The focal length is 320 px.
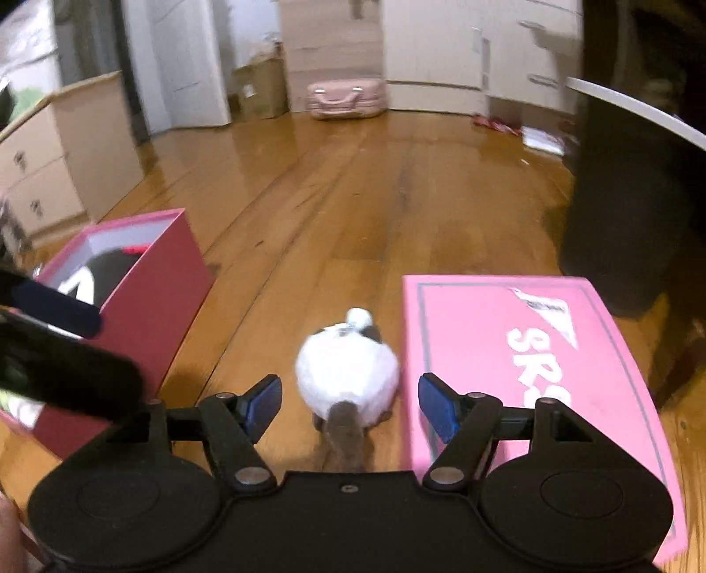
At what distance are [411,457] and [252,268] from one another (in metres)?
0.311

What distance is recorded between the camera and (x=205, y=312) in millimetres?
348

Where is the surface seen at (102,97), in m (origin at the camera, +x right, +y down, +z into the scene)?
(-0.649, -0.557, 0.549)

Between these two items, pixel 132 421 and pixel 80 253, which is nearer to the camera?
pixel 132 421

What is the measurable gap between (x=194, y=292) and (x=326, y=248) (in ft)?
0.578

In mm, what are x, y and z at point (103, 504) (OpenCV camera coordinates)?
(-44, 35, 39)

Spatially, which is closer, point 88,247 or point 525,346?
point 525,346

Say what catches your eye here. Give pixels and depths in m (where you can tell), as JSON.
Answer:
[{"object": "dark cabinet", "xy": [636, 176]}, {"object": "pink suitcase", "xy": [347, 98], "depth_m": 0.945}, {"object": "flat pink lid", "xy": [521, 353], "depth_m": 0.214}, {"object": "white fluffy pom-pom toy", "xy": [347, 375], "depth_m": 0.198}]

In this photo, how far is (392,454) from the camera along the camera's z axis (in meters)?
0.223

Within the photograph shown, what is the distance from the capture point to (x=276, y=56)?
103.8 cm

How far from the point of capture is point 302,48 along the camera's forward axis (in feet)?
3.354

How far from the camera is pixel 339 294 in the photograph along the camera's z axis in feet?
1.169

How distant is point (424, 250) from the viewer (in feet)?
1.331

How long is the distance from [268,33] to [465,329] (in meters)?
1.472

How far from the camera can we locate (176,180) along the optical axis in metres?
0.735

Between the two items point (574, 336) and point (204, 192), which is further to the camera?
point (204, 192)

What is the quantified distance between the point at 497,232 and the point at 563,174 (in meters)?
0.412

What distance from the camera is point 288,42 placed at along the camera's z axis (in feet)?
3.323
